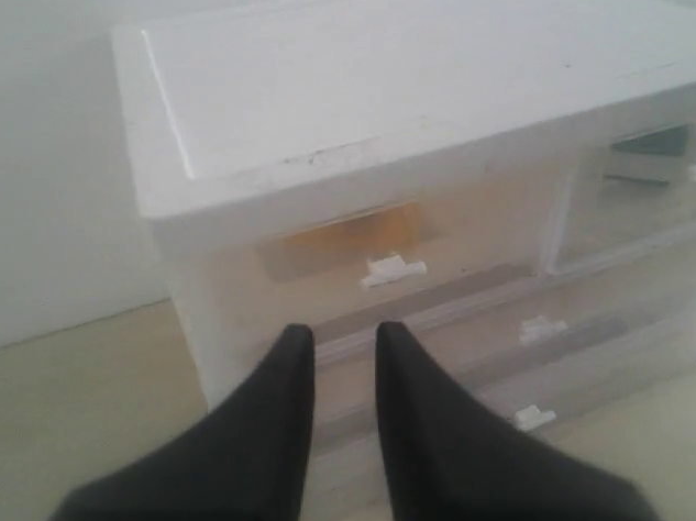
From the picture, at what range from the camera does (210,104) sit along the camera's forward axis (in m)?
0.23

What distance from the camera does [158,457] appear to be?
66mm

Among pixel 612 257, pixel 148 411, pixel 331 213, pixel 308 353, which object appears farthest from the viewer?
pixel 148 411

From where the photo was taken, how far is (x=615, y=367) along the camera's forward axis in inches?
14.24

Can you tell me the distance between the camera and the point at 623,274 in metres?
0.30

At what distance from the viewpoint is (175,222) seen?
0.572 ft

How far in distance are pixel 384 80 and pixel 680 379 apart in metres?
0.32

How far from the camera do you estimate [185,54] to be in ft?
0.92

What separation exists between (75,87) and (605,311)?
34.6 centimetres

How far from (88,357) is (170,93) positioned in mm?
295

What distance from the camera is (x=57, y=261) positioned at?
0.42 metres

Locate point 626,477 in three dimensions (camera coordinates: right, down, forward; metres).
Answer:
(0.172, 0.134, 0.345)

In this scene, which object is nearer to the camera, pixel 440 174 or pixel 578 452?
pixel 440 174

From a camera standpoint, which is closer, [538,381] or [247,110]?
[247,110]

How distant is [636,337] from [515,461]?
0.33 meters

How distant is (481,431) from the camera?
0.07 metres

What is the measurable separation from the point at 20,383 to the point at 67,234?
132mm

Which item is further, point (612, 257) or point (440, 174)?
point (612, 257)

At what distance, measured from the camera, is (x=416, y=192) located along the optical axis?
0.20 metres

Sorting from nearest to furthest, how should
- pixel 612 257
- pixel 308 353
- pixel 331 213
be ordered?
pixel 308 353
pixel 331 213
pixel 612 257

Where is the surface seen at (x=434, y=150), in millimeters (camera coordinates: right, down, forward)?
(31, -39, 189)

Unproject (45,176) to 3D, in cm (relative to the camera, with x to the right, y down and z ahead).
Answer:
(-20.4, -5.7, 36.7)
